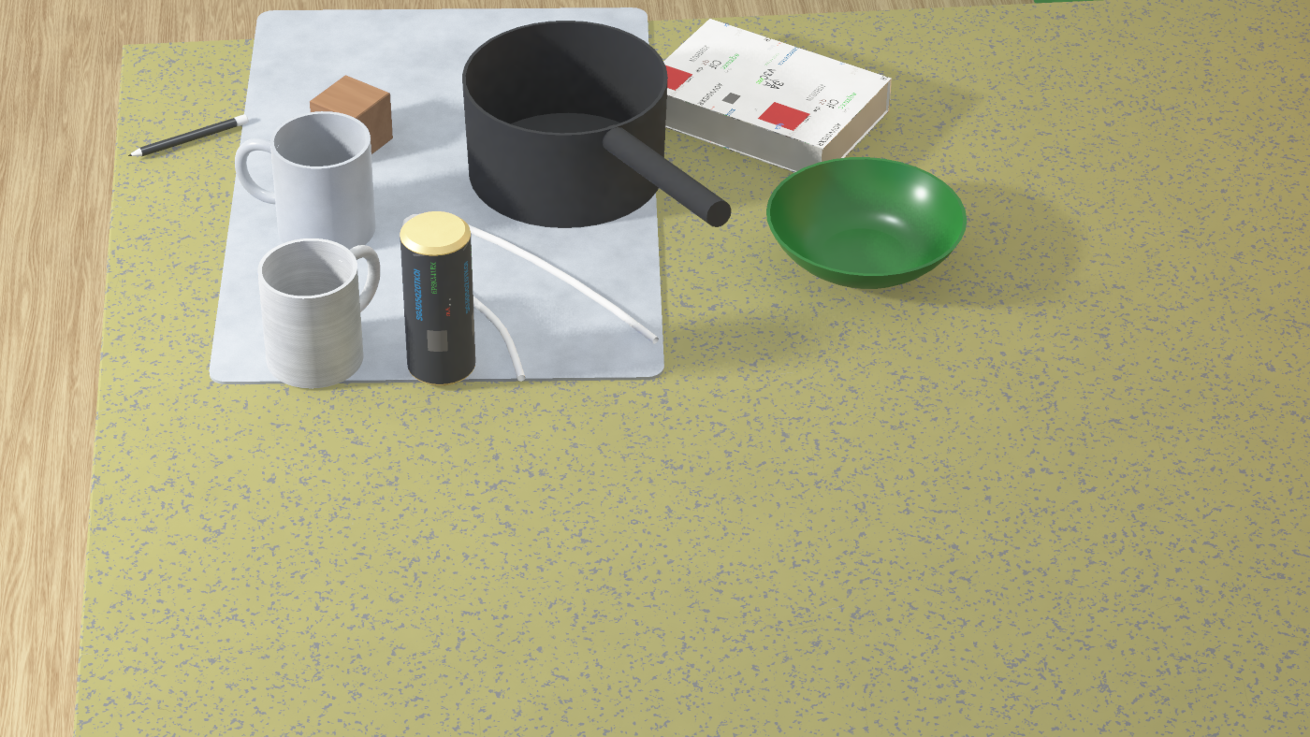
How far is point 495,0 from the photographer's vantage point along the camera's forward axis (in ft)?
13.334

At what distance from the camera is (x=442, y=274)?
225.2 centimetres

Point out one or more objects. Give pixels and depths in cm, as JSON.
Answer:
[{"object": "pen", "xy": [190, 136], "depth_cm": 257.1}]

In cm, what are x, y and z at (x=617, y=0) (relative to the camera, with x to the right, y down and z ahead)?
(-5.1, -49.7, 406.7)

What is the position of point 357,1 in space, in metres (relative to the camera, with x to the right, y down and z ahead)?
(-0.400, -0.495, 4.059)

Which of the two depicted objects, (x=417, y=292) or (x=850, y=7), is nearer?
(x=417, y=292)

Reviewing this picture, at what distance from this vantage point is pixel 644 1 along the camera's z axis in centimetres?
406.5

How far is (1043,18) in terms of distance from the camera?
2.743 m

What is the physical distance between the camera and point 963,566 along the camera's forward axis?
2177 millimetres

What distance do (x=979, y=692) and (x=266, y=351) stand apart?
62.8 cm

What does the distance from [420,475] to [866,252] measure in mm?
442

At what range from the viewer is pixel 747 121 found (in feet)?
8.352

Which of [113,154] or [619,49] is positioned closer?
[619,49]

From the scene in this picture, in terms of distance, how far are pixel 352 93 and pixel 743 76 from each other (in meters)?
0.336

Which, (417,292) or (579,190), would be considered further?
(579,190)

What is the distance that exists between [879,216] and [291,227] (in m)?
0.483

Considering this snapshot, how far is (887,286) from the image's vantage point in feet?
7.874

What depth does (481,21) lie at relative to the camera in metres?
2.726
